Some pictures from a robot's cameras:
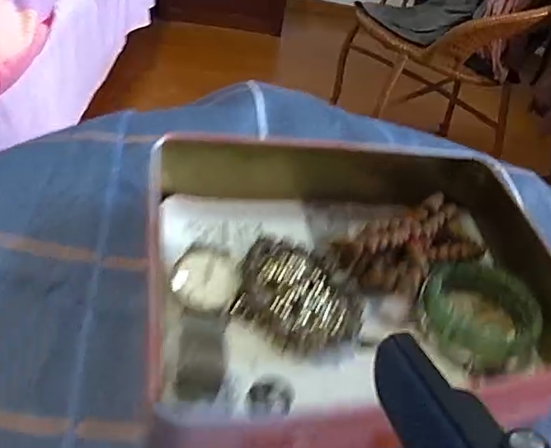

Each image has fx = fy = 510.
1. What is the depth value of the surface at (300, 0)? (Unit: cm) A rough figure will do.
225 cm.
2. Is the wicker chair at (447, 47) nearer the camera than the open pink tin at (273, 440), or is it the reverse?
The open pink tin.
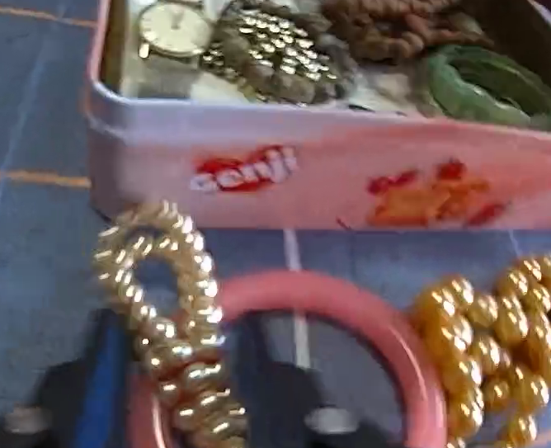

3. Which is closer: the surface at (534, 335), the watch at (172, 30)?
The surface at (534, 335).
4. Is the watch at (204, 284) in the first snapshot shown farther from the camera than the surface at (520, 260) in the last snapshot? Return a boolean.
True
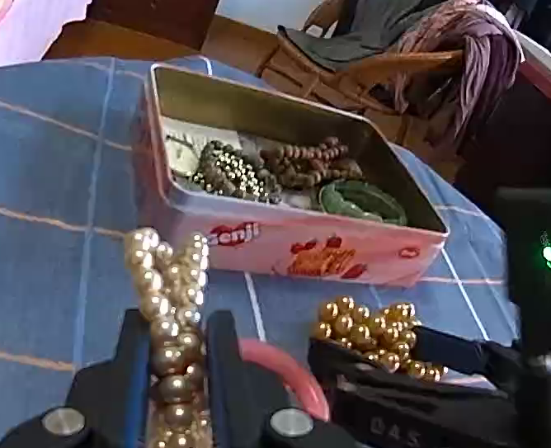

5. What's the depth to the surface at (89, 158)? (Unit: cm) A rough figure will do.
30 cm.
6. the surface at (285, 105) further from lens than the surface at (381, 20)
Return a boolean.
False
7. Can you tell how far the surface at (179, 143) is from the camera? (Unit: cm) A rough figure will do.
33 cm.
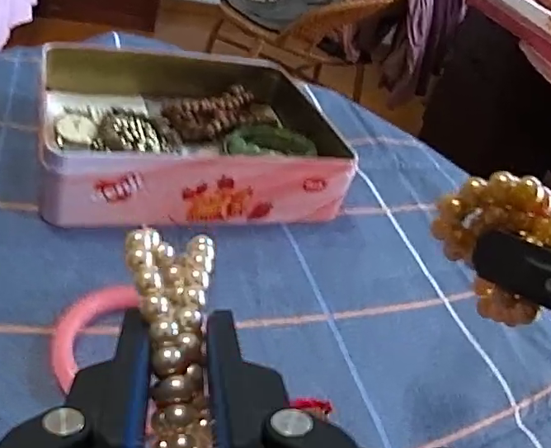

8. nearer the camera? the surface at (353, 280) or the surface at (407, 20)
The surface at (353, 280).
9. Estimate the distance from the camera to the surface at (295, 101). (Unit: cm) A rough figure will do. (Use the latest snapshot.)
40 cm.
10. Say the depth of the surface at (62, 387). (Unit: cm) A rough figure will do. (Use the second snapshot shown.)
8 cm.
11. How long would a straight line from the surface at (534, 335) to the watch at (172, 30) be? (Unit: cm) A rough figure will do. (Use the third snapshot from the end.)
17 cm.
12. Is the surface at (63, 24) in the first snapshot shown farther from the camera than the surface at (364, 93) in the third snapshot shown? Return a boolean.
False
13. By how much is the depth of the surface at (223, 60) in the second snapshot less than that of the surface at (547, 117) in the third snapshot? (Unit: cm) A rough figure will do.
124 cm.
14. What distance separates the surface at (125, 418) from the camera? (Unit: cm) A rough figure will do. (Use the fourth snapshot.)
8 cm.
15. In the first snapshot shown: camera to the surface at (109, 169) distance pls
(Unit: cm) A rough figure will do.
27 cm.
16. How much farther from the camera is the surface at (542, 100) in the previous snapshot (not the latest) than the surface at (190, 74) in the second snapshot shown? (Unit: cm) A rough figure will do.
128 cm.
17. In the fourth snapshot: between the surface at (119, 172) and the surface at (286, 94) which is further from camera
The surface at (286, 94).
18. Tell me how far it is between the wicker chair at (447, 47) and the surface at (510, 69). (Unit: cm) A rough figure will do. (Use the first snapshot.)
21 cm.
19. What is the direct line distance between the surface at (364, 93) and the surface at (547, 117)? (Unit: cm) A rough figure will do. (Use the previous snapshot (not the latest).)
66 cm.
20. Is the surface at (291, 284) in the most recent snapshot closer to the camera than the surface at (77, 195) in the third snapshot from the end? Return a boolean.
False
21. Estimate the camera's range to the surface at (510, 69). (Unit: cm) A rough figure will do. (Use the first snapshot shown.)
111 cm.
